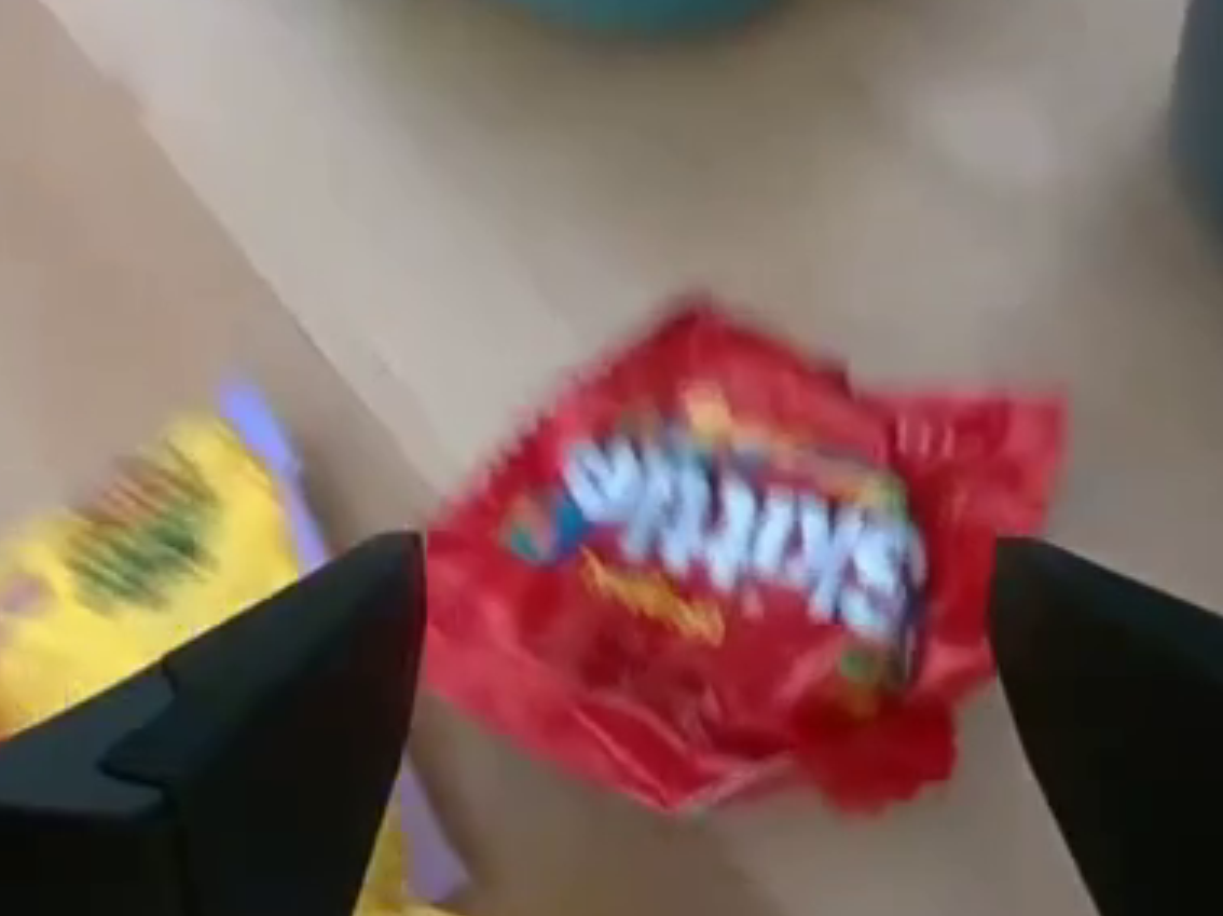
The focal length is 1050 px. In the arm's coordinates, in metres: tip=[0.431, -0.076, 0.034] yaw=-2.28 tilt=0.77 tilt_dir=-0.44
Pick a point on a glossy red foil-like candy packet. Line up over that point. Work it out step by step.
Glossy red foil-like candy packet: at (713, 551)
Where the gripper would land: (740, 598)
Offset right in the picture: about -0.003 m
Offset up in the picture: about 0.007 m
Picture right, in the arm's axes = (cos(yaw), sin(yaw)) = (cos(-2.28), sin(-2.28)) = (-0.651, -0.759)
Picture up, in the arm's axes = (-sin(yaw), cos(yaw)) = (0.759, -0.651)
Move = offset right * picture right + offset up * picture up = -0.003 * (-0.651, -0.759) + 0.007 * (0.759, -0.651) = (0.007, -0.002) m
New position = tip + move = (0.431, -0.076) + (0.007, -0.002) = (0.438, -0.078) m
Length of the move = sqrt(0.007^2 + (-0.002)^2) = 0.007 m
Lined up before moving (within 0.02 m)? 0.007 < 0.02, so yes
